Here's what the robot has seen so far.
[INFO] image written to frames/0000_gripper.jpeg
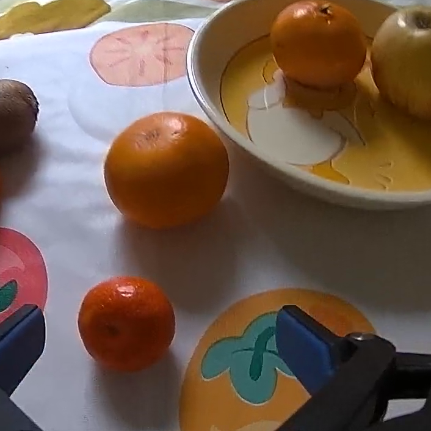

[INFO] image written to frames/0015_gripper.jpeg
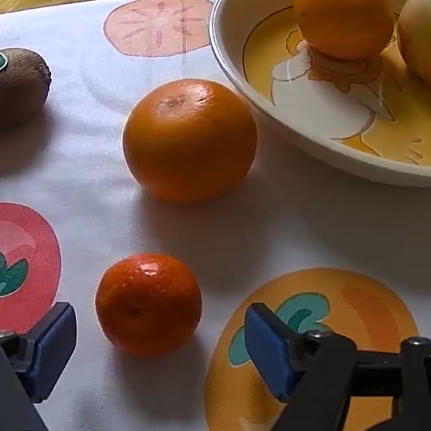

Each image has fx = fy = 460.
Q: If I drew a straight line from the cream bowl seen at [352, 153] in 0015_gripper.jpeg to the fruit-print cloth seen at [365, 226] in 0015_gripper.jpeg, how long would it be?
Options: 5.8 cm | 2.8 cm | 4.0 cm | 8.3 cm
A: 4.0 cm
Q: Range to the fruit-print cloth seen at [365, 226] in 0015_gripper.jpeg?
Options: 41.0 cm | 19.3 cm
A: 19.3 cm
